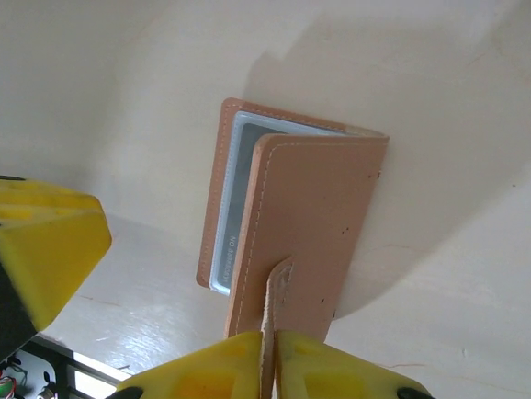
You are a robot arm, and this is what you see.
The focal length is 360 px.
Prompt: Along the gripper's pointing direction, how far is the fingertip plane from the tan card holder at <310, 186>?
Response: 4.0 cm.

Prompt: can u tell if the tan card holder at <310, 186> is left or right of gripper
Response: Right.

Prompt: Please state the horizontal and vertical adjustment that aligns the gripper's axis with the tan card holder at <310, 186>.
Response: 1.3 cm right, 3.0 cm up.

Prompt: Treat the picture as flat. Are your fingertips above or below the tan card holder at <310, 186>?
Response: Below.

